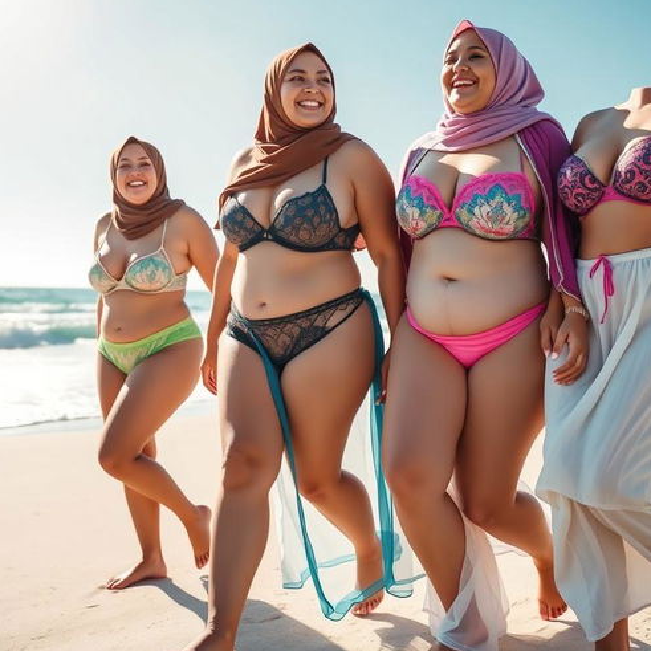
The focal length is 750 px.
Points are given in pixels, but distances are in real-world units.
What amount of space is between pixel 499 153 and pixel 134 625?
2678 millimetres

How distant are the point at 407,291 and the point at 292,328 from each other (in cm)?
51

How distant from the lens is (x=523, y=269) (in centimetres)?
291

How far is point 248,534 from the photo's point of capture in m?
2.88

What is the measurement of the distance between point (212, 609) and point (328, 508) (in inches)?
30.6

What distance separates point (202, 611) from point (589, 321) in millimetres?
2318

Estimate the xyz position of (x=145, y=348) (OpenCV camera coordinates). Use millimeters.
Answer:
(-1022, 127, 4232)

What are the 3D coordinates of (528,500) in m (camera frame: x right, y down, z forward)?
(0.83, 0.72, 3.09)

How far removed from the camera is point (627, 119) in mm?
2788

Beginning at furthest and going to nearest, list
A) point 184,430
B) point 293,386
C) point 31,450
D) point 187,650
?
1. point 184,430
2. point 31,450
3. point 293,386
4. point 187,650

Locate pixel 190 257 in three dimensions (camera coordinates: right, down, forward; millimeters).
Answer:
(-801, -401, 4417)

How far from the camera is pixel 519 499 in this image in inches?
120

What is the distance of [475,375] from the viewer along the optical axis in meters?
2.89

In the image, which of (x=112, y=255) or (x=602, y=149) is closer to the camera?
(x=602, y=149)

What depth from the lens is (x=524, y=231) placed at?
2870 millimetres

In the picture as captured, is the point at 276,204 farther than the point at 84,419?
No

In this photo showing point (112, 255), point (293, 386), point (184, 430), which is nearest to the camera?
point (293, 386)

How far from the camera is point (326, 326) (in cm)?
316

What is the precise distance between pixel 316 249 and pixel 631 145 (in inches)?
50.3

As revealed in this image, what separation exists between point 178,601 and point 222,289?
161 cm

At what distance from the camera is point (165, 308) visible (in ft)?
14.1

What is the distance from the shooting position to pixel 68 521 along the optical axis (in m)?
5.12

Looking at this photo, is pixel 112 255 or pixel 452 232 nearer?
pixel 452 232
